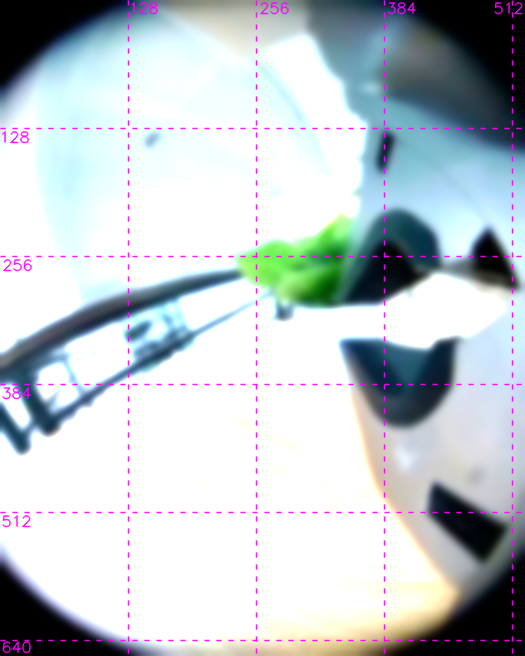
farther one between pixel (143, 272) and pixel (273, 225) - Pixel (273, 225)
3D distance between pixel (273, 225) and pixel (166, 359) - 23.6ft
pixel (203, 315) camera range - 24.5ft
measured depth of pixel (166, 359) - 21.4ft
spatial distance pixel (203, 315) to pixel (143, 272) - 14.6ft
